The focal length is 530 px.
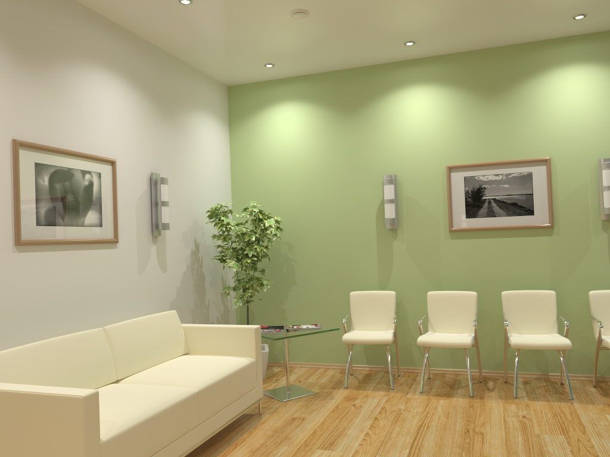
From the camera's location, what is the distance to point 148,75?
4884 mm

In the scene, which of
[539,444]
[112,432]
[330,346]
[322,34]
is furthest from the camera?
[330,346]

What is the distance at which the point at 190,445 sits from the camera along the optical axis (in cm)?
338

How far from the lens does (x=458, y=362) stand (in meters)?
5.48

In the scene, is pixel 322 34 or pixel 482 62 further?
pixel 482 62

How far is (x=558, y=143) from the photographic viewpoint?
17.0ft

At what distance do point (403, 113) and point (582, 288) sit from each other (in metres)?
2.51

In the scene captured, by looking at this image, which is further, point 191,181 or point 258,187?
point 258,187

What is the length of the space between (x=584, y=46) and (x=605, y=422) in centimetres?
345

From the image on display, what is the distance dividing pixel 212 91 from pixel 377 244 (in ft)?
8.37

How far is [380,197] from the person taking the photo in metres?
5.77

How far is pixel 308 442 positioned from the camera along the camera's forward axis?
12.4 feet

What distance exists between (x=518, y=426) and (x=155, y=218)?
347cm

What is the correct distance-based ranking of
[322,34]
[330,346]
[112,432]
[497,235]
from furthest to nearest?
[330,346]
[497,235]
[322,34]
[112,432]

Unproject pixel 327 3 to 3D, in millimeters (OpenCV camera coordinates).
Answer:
(180, -1816, 4254)

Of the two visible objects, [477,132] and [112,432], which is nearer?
[112,432]

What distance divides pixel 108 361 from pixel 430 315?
10.2 feet

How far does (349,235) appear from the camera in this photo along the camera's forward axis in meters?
5.88

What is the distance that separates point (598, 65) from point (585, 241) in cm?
170

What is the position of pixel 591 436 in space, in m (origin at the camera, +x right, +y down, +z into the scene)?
(2.00, 1.46, 3.70)

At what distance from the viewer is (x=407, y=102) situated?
5.68 meters

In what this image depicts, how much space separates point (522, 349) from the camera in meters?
5.28

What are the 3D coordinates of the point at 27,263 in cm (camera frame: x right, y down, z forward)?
(-185, 23, 352)
